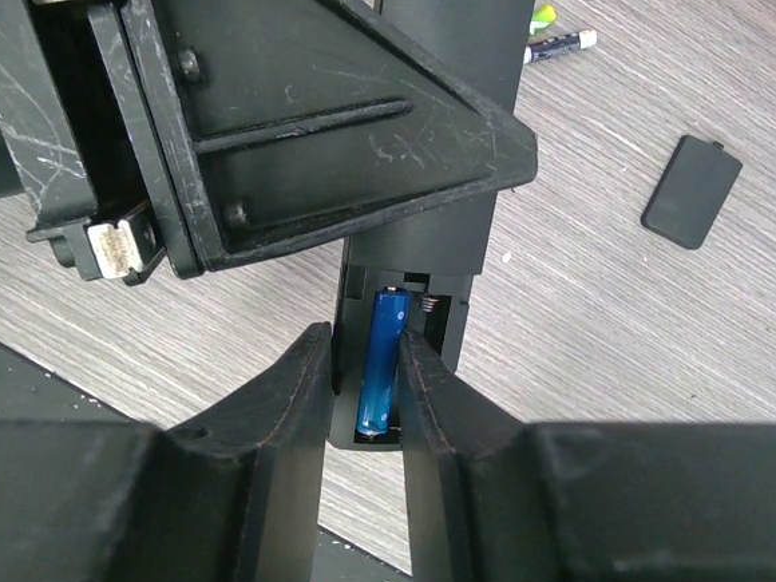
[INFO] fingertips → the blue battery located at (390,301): 0.02 metres
